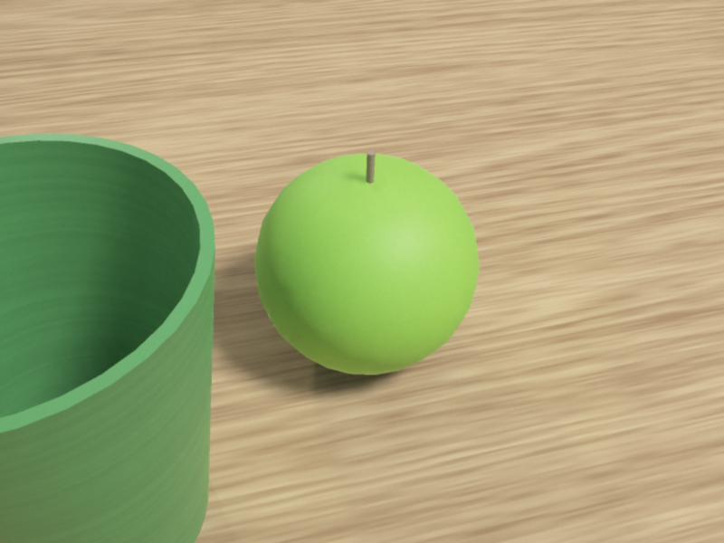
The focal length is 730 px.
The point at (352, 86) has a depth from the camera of 39 centimeters.
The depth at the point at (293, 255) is 21 centimeters.
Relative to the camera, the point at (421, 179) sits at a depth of 22 centimeters.
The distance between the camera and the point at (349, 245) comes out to 21 centimeters.
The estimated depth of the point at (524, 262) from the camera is 29 centimeters.
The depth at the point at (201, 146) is 35 centimeters.
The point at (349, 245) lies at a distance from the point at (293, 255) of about 2 centimeters.
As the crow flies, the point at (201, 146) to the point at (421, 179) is 16 centimeters.
